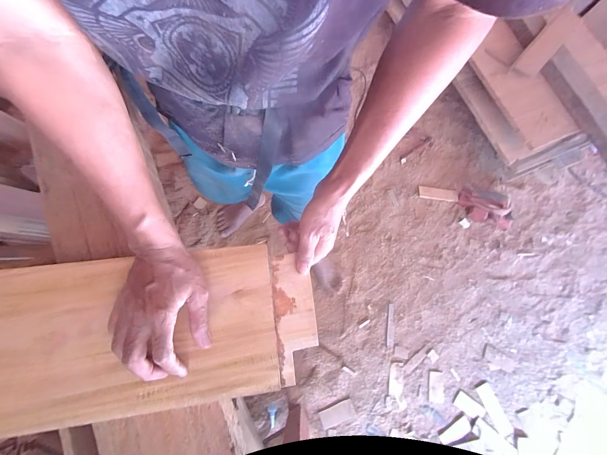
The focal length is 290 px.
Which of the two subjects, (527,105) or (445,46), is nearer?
(445,46)

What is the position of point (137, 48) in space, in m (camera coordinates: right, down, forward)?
(-0.141, -0.152, 0.244)

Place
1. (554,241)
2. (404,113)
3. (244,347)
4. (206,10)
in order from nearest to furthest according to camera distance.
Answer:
(206,10) < (404,113) < (244,347) < (554,241)

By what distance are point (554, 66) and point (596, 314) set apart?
1.00 metres

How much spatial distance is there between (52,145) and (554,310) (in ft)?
5.32

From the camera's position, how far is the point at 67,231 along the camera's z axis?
41.0 centimetres

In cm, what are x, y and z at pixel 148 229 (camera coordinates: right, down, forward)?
(-17.5, 0.2, 32.5)

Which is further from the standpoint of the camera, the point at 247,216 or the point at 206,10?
the point at 247,216

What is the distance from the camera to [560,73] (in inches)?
43.99

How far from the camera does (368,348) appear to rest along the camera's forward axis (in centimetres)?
105.7

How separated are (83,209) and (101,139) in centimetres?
20.3

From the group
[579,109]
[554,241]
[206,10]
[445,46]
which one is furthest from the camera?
[554,241]

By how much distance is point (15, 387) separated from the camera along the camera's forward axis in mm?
328

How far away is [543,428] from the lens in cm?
98.7

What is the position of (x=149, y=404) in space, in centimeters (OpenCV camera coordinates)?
(-18.3, 21.0, 34.2)

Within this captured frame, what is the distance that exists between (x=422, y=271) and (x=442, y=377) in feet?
1.27

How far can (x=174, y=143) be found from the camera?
0.49 m

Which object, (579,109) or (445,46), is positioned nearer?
(445,46)

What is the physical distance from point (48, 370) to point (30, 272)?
0.12 meters

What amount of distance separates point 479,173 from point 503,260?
1.363 ft

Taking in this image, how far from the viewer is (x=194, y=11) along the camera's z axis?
0.686 ft

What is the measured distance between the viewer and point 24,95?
24.2 cm

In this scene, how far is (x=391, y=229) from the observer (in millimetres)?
1231
